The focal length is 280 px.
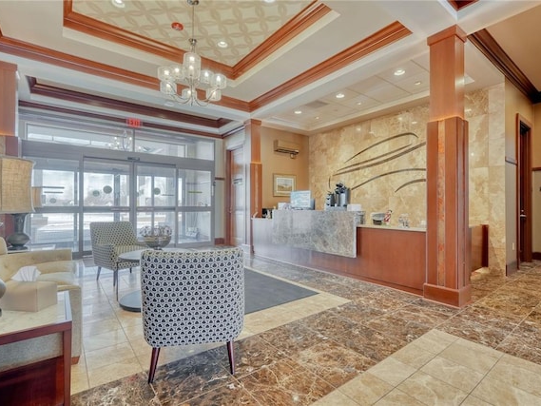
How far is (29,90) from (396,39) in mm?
6349

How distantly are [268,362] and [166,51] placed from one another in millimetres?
4473

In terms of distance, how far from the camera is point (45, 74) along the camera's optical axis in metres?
4.39

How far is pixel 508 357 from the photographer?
7.00 feet

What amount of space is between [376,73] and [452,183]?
6.94 feet

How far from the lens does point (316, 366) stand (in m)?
2.08

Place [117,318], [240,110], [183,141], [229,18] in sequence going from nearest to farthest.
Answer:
1. [117,318]
2. [229,18]
3. [240,110]
4. [183,141]

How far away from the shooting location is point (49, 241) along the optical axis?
614 cm

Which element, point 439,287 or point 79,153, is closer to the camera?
point 439,287

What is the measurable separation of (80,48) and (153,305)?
407cm

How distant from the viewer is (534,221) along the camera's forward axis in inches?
220

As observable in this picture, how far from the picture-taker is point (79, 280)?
451 centimetres

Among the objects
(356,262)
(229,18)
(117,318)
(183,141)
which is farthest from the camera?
(183,141)

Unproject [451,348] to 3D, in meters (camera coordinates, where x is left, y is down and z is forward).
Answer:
(-1.49, 1.20, 2.29)

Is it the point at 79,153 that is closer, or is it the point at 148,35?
the point at 148,35

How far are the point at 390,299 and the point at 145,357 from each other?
2.79 metres

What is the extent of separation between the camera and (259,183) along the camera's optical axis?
686 centimetres

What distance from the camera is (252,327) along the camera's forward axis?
2778 mm

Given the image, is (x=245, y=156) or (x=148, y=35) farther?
(x=245, y=156)

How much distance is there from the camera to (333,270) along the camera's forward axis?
16.0 feet

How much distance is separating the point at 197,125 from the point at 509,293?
7192 millimetres

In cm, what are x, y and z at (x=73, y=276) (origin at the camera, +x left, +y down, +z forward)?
(204, 76, 297)

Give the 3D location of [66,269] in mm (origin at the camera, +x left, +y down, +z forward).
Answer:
(2238, 730, 3138)
